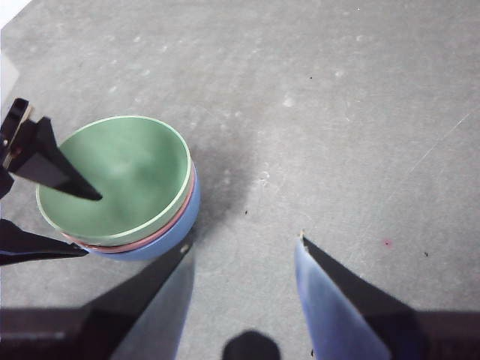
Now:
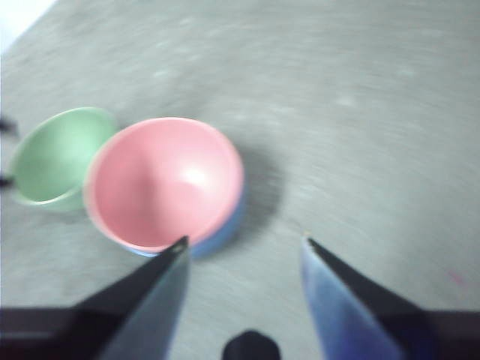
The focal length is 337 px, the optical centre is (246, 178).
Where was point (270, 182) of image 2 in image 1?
[224, 180]
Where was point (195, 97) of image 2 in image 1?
[149, 108]
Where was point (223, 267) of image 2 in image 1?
hidden
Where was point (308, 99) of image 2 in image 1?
[255, 103]
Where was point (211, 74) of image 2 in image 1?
[164, 86]
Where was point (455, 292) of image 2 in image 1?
[391, 259]
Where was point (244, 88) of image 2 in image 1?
[195, 97]
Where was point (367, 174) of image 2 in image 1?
[311, 165]
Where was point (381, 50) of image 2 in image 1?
[317, 56]
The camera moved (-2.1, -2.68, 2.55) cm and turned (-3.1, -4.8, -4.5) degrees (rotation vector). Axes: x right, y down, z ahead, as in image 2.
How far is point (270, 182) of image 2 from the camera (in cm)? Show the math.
In image 1: (224, 180)
Lens distortion: small
Without the rotation = (224, 180) rotated by (3.1, 4.8, 4.5) degrees = (253, 161)
Shift in y = 161 - 182 = -21 px
Pixels from centre = 161 - 178 = -17 px
Depth = (focal length * move down - pixels from centre * move ahead) / shift = (337 * (-2.68) - (-17) * 2.55) / (-21) = (-903.16 - (-43.35)) / (-21) = -859.81 / (-21) = 40.9 cm
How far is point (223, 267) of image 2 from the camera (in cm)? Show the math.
In image 1: hidden, so can't triangulate
Depth ≈ 36.9 cm
